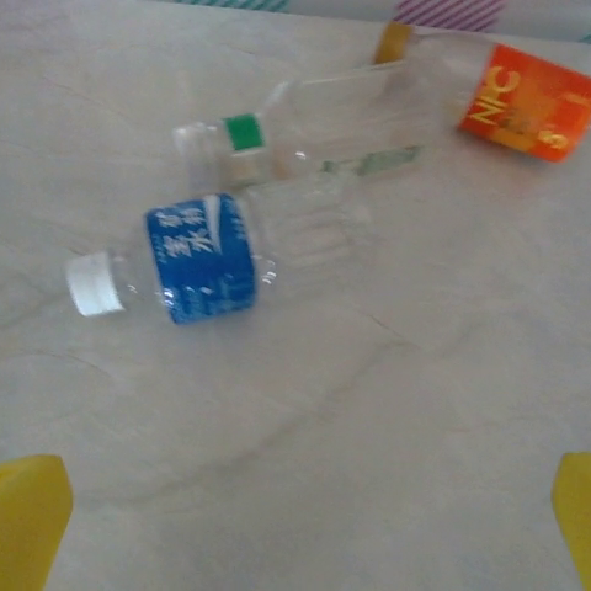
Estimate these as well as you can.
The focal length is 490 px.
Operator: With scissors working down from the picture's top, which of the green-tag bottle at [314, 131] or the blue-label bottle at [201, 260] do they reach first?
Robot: the green-tag bottle
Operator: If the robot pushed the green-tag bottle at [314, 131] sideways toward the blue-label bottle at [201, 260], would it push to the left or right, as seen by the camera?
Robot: left
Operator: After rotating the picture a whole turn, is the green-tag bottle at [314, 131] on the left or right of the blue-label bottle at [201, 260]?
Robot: right
